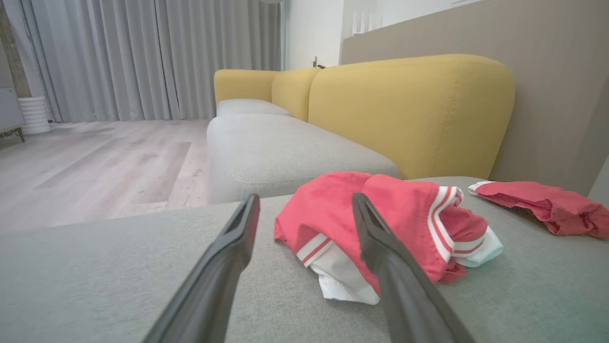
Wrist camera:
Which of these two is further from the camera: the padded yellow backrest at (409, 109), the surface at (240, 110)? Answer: surface at (240, 110)
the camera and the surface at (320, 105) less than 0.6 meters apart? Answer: nope
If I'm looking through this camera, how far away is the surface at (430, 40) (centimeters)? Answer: 101.5
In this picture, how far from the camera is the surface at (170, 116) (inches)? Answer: 122.5
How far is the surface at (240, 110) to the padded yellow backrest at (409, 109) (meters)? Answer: 1.313
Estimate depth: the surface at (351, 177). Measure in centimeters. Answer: 32.6
